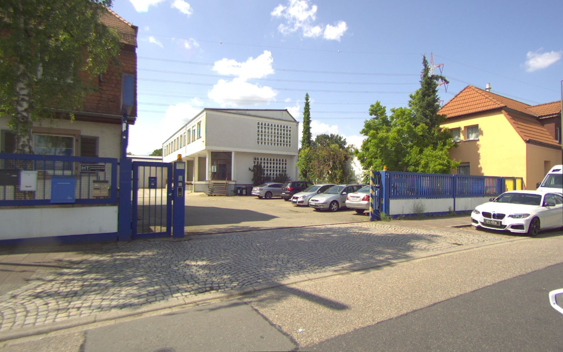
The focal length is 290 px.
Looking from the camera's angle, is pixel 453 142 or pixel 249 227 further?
pixel 453 142

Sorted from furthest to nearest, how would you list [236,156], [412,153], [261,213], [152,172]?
[236,156] → [412,153] → [261,213] → [152,172]

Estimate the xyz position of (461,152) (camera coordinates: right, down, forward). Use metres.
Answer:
(12.68, -1.78, 20.61)

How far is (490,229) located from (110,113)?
13.8m

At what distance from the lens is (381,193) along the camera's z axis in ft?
38.1

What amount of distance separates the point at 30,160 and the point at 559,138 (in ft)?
98.3

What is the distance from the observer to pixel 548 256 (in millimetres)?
6072

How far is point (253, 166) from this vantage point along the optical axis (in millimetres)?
32924

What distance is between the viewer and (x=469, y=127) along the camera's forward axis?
20.6 metres

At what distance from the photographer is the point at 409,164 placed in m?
17.8

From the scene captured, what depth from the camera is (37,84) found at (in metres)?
6.80

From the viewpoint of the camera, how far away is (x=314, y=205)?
651 inches

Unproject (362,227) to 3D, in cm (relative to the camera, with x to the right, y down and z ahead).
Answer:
(261, 155, 951)

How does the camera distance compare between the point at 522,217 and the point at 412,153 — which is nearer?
the point at 522,217

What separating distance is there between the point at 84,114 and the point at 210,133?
1980 centimetres

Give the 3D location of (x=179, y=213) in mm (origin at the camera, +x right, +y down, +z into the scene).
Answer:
(-2772, 910, 7639)

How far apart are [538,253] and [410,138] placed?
13667 mm

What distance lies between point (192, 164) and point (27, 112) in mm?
38436

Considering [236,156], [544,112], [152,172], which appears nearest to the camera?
[152,172]

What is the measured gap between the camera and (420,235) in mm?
8433

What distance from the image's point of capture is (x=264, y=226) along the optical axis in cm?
947

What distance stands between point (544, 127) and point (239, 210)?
22090 mm

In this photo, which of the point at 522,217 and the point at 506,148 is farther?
the point at 506,148
